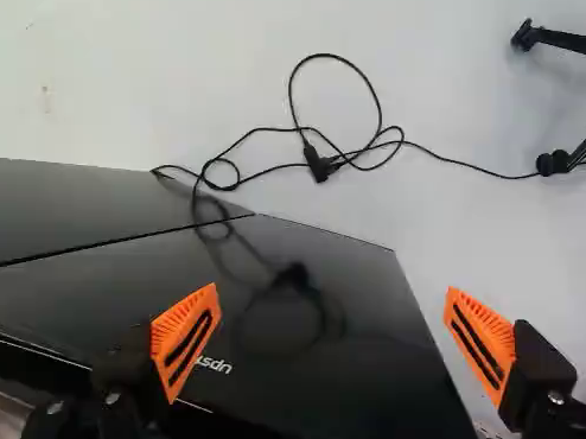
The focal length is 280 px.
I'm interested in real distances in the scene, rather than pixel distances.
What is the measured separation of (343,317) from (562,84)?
980 mm

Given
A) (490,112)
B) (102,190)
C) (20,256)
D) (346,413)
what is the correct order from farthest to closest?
(490,112) > (102,190) > (20,256) > (346,413)

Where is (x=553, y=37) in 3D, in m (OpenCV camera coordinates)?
(0.667, -0.472, 0.652)

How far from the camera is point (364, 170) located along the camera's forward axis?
905 millimetres

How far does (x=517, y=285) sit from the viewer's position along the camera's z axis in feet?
2.661

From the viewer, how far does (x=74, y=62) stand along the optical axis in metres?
1.121

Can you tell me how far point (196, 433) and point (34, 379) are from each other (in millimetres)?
113

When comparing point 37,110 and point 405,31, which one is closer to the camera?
point 405,31

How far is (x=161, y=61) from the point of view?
1.039 m

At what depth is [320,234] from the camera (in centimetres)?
85.7

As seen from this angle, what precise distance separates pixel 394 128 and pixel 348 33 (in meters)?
0.323

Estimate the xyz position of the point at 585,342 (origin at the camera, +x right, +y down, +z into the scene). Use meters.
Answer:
(0.939, 0.396, 0.768)

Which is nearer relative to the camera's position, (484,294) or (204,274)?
(204,274)

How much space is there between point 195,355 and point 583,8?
1250mm

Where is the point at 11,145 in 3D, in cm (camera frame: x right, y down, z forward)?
(-107.2, -28.2, 122.0)

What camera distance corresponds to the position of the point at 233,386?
0.201 m

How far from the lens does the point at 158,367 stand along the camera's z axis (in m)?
0.124

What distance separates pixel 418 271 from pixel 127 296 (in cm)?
82.8

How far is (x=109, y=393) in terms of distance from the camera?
0.360 feet

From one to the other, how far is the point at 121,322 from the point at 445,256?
881 millimetres

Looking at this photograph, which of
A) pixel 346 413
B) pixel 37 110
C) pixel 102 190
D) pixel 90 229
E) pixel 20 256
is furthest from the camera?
pixel 37 110

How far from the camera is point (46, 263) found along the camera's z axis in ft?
1.067
